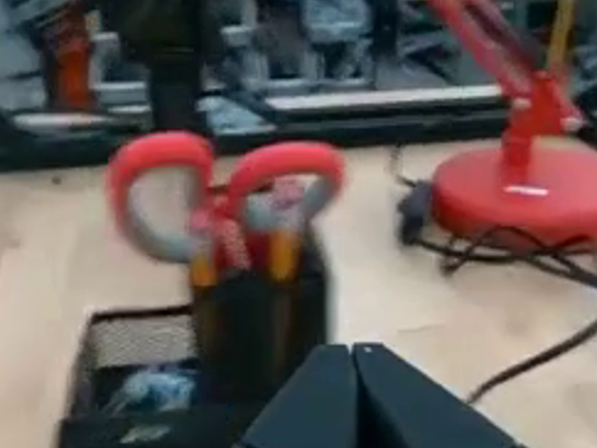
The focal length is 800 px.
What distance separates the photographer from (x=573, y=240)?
0.513m

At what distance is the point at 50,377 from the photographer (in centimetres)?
39.9

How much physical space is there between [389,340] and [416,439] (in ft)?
1.176

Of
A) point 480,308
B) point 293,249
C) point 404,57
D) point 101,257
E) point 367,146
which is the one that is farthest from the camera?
point 404,57

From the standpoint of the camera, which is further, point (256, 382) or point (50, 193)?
point (50, 193)

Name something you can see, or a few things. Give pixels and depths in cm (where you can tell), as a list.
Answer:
- organizer (168, 407)
- lamp (536, 185): 55.6 cm

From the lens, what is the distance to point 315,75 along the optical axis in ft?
7.512

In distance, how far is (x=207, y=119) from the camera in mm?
709

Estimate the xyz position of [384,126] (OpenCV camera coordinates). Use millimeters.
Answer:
(75, -86, 712)

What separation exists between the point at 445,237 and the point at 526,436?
20.4cm

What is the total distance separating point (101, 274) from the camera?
0.502 meters

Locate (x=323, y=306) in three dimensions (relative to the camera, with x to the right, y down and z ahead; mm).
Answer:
(9, 32, 309)

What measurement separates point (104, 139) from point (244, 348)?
16.88 inches

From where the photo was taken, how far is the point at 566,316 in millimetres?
451

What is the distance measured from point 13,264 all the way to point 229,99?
0.284 meters

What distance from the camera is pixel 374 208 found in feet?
1.935

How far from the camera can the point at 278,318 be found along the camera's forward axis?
298mm

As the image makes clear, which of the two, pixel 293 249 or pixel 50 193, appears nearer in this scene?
pixel 293 249
